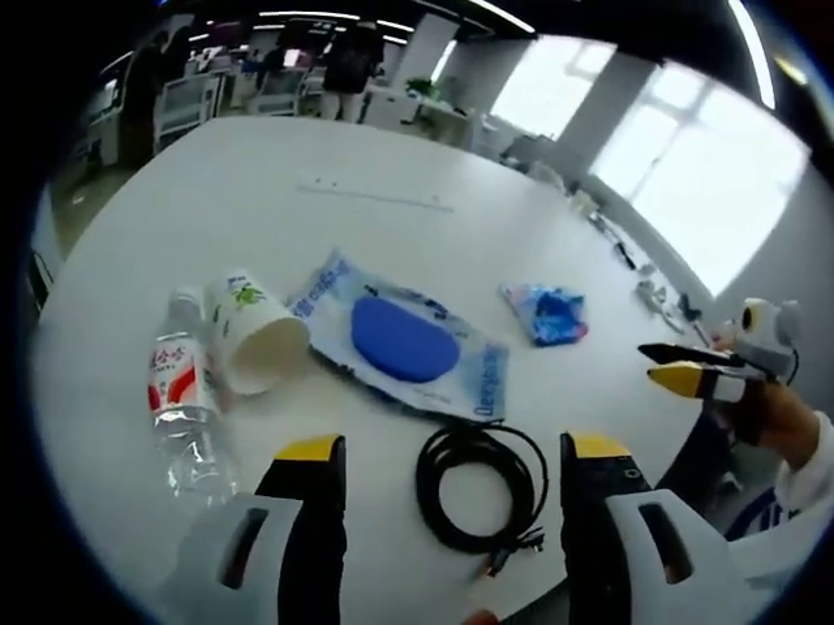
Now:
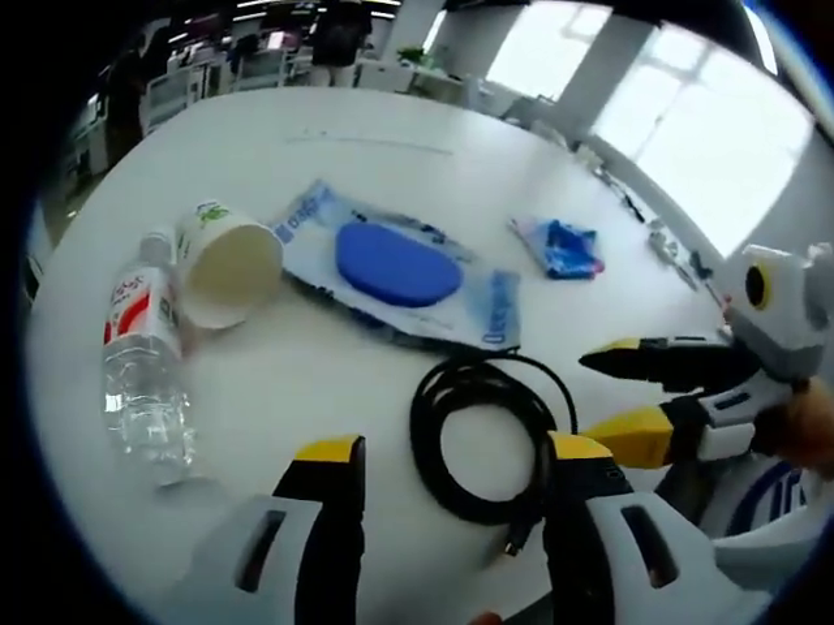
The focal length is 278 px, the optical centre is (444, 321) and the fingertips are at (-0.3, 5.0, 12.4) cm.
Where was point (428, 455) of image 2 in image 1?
[430, 502]
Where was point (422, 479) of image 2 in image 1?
[426, 522]
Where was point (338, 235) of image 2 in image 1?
[353, 309]
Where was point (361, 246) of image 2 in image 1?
[374, 323]
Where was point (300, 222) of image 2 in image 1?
[319, 295]
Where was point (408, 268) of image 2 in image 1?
[414, 346]
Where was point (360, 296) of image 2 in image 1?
[374, 372]
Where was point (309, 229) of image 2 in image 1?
[327, 302]
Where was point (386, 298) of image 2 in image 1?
[395, 374]
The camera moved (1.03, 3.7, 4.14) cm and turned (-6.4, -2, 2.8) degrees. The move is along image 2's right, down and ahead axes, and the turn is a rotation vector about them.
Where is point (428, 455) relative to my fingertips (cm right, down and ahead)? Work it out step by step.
Match in image 1: (430, 502)
Lens distortion: significant, but it mostly cancels in the depth
Without the rotation = (430, 502) rotated by (6.4, 2, -2.8) degrees = (448, 461)
Disparity in x = 448 − 428 = 20 px
Pixels from centre = 448 − 444 = 4 px
Depth = (focal length × move right − pixels from centre × move ahead) / disparity = (278 × 1.03 − 4 × 4.14) / 20 = (286.34 − 16.56) / 20 = 269.78 / 20 = 13.5 cm
Right of the camera ≈ -0.8 cm
Down from the camera ≈ 7.2 cm
From the fingertips = (right, down, depth) − fingertips = (-0.8, 7.2, 13.5) − (-0.3, 5.0, 12.4) = (-0.5, 2.2, 1.1) cm
Between the fingers? no
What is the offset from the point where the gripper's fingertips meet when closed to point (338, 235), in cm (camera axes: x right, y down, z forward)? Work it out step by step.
Match in image 1: (353, 309)
Lens distortion: too large to triangulate
Estimated depth ≈ 20.9 cm
Right of the camera ≈ -8.7 cm
Down from the camera ≈ -7.2 cm
From the fingertips = (right, down, depth) − fingertips = (-8.7, -7.2, 20.9) − (-0.3, 5.0, 12.4) = (-8.4, -12.2, 8.5) cm
Between the fingers? no
